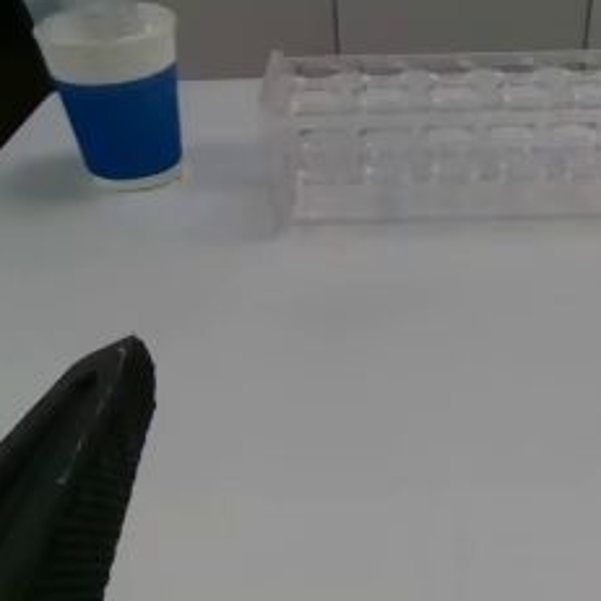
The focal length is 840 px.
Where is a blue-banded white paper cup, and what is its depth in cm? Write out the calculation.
Position in the image: (115, 74)
Edge pixels: (106, 39), (125, 189)
Apparent size = √((125 − 106)² + (189 − 39)²) = 151 px
Physical size ≈ 8.6 cm
Distance = focal length × physical size / apparent size = 840 × 8.6 / 151 = 47.8 cm
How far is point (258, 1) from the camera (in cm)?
122.8
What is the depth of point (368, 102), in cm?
43.9
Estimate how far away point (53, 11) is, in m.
0.443
